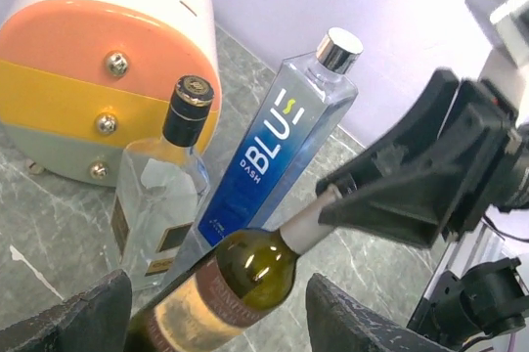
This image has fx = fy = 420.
Operator: If I want a cropped picture showing the blue bottle seen at (312, 94) without the black cap seen at (191, 103), should I cut from the left or right side?
Robot: left
Operator: Would the claim 'the black cap seen at (191, 103) sits to the left of the blue bottle seen at (312, 94) from the camera's view' be accurate?
Robot: yes
Operator: Which is safer from a crop that removes the top part of the photo, the blue bottle seen at (312, 94) or the dark green wine bottle seen at (234, 286)?
Robot: the dark green wine bottle
